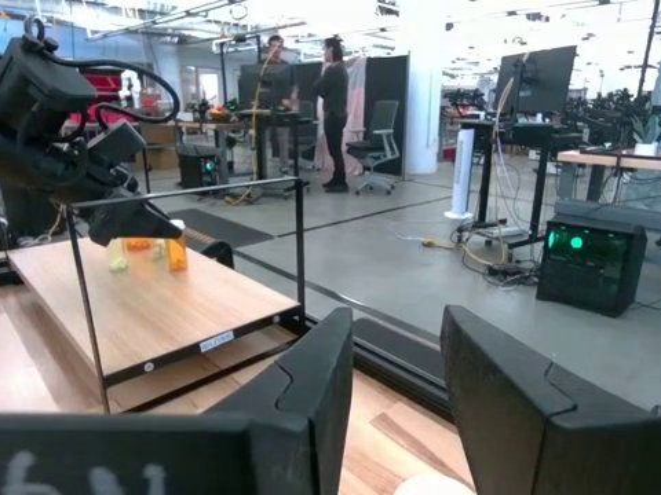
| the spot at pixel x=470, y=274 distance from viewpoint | 302.2cm |
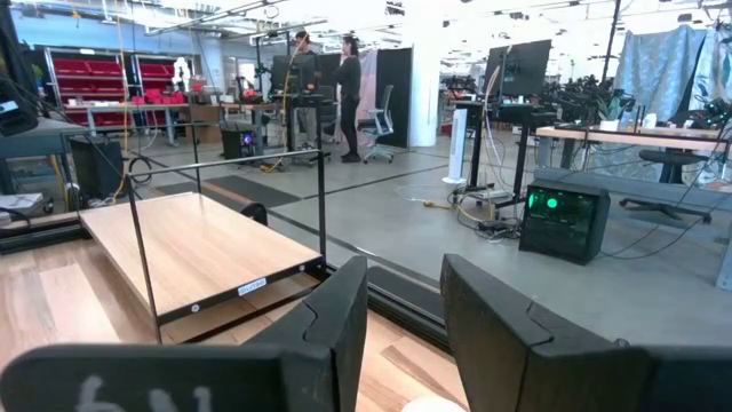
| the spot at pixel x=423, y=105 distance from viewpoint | 532.0cm |
